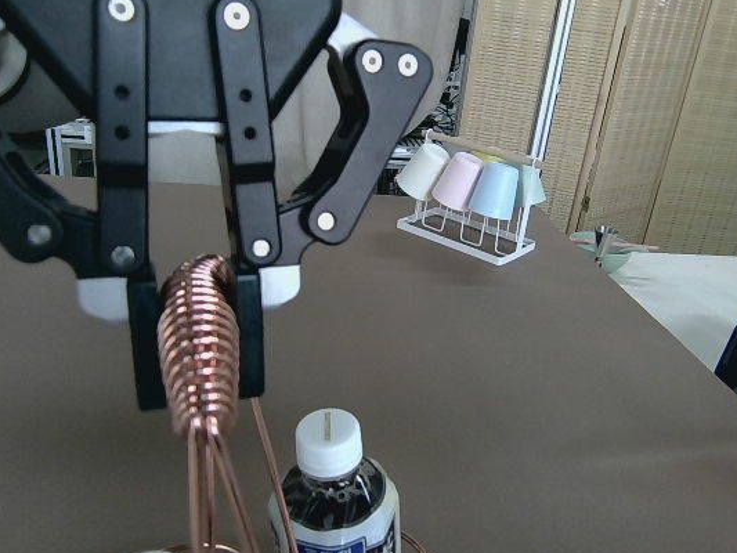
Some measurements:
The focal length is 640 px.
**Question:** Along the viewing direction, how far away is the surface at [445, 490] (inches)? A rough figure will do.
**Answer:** Somewhere near 23 inches.

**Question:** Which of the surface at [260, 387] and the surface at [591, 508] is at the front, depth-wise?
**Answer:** The surface at [260, 387], by the look of it.

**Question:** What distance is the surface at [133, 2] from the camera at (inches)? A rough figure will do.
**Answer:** Close to 6 inches.

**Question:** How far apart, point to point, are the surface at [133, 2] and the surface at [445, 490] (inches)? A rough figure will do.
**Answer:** approx 20 inches

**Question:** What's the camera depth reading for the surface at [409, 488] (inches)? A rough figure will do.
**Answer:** About 23 inches from the camera.

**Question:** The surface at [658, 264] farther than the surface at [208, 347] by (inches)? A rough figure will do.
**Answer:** The surface at [658, 264] is farther by 50 inches.

